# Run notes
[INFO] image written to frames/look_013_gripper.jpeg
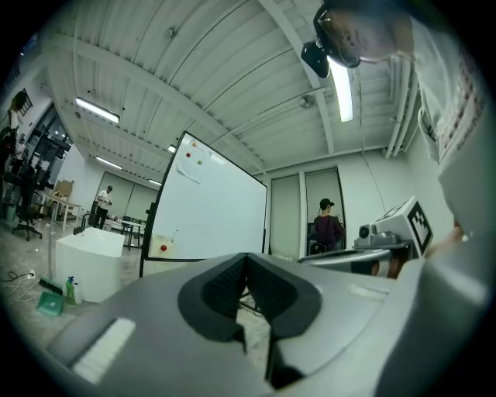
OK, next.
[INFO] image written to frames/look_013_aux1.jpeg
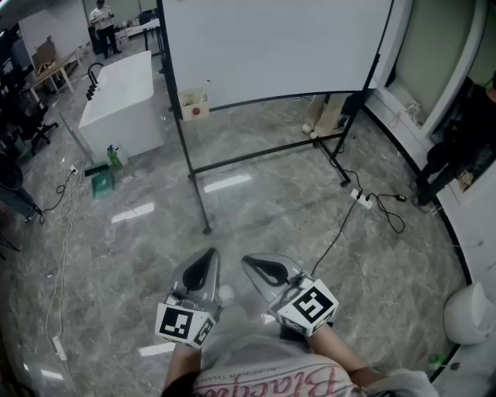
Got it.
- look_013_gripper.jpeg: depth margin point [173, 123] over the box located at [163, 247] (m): 1.38
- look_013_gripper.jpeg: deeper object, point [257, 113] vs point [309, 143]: point [309, 143]
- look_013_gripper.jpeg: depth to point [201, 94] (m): 1.35
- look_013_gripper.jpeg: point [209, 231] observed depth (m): 0.82
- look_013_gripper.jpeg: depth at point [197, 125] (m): 1.94
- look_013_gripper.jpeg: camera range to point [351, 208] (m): 1.71
